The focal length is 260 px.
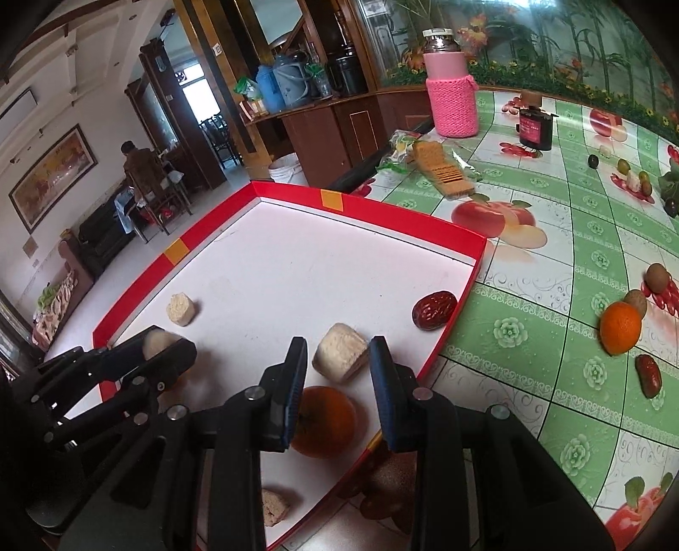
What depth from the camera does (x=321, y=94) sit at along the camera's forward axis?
1.25 metres

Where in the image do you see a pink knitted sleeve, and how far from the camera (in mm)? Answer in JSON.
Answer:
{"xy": [452, 106], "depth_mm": 301}

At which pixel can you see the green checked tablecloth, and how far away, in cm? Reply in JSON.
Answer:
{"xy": [531, 339], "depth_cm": 12.0}

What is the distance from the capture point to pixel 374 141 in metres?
1.29

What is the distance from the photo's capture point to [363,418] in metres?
0.12

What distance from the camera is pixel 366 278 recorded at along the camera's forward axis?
18.0cm

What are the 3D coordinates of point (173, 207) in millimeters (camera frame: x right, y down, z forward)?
(-2087, -926, 2785)

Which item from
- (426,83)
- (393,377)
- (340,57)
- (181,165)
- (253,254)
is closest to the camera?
(393,377)

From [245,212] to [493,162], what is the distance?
31.5 centimetres

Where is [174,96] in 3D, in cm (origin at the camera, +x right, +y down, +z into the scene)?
(-207.7, -234.9, 223.1)

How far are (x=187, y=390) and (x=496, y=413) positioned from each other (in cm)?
18.0

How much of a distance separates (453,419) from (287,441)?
0.05m

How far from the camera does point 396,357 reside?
13.7cm

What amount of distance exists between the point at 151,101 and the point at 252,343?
474.6cm

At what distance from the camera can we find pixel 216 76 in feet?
4.61

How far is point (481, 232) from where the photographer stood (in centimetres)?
18.9

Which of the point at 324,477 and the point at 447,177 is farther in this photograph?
the point at 447,177

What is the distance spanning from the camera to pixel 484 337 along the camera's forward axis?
133 millimetres

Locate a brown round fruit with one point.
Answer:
(638, 302)

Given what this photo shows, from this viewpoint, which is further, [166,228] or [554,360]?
[166,228]
